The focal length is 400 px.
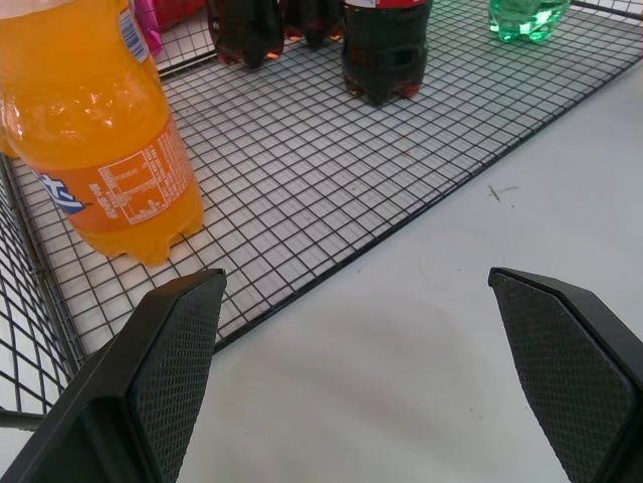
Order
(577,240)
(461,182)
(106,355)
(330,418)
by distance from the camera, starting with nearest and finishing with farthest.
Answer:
(106,355), (330,418), (577,240), (461,182)

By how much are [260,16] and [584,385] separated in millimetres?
320

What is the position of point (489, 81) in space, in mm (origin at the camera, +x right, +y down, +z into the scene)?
(129, -124, 299)

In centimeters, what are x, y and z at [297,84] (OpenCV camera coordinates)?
(-1.8, -12.7, 31.5)

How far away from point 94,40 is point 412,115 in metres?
0.200

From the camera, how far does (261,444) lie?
0.468ft

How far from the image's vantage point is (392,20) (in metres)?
0.238

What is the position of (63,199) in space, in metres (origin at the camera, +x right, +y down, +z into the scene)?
(-0.108, -0.018, 0.166)

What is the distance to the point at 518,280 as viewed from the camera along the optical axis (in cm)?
9.3

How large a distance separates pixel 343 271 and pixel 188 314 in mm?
119

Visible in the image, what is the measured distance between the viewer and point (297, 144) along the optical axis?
10.35 inches

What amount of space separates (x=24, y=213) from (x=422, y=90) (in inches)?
10.96

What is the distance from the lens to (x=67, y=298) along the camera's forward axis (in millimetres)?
193

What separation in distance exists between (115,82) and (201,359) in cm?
11.5

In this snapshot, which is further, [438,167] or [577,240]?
[438,167]

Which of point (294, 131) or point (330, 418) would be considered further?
point (294, 131)

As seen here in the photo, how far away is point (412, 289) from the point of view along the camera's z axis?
0.182m

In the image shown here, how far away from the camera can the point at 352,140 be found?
0.261 meters

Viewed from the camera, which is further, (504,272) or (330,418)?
(330,418)

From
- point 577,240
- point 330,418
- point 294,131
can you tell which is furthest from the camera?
point 294,131

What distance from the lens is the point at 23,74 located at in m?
0.130

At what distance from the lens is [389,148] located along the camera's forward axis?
0.828ft

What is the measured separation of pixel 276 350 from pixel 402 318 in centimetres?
5.6
